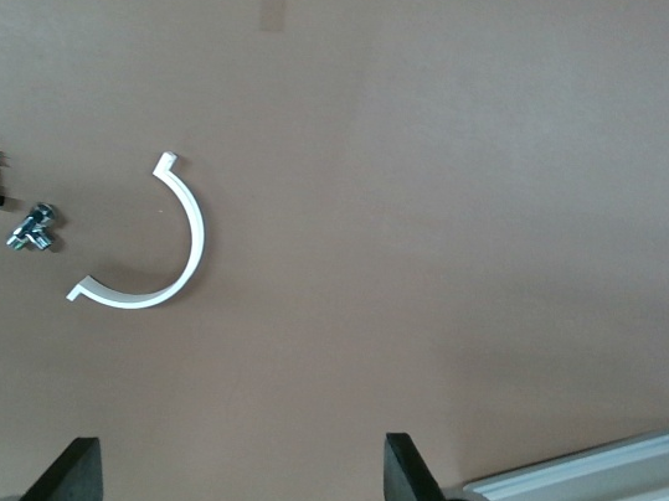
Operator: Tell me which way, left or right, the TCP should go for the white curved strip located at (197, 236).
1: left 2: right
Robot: 1: left
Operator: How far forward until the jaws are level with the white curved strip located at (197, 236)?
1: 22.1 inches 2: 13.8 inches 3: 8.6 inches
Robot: 2: 13.8 inches
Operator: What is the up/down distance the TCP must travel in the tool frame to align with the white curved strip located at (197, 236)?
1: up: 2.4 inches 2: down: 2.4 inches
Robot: 1: up: 2.4 inches
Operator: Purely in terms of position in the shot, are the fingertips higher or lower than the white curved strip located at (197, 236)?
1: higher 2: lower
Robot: 2: lower
